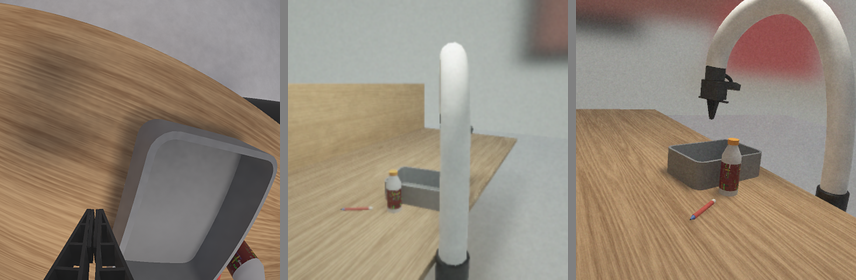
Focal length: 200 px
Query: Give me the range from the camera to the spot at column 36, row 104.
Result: roughly 235 mm
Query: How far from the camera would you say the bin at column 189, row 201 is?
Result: roughly 298 mm
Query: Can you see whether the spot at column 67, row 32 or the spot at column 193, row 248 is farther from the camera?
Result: the spot at column 193, row 248
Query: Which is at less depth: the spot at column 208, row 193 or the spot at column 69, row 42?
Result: the spot at column 69, row 42
